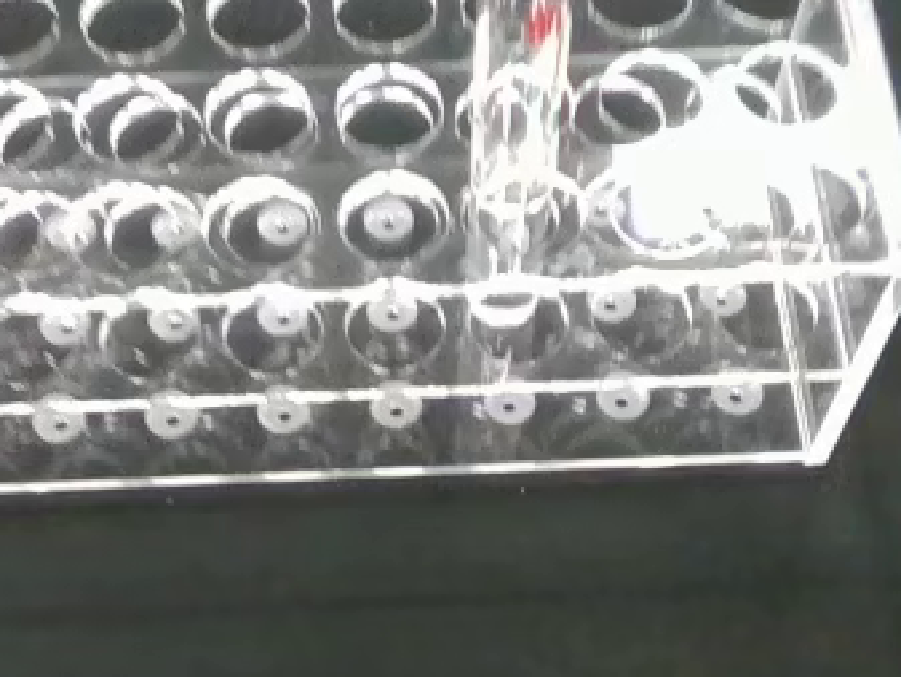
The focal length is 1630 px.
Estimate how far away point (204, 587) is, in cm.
33.0
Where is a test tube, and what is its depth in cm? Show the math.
Pixel: (522, 68)
Opposite edges: (473, 60), (566, 66)
Apparent size = sqrt((566 - 473)^2 + (66 - 60)^2) = 93 px
Actual size ≈ 1.6 cm
Distance = focal length * actual size / apparent size = 1630 * 1.6 / 93 = 28.0 cm
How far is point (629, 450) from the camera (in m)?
0.340
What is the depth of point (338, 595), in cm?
32.8
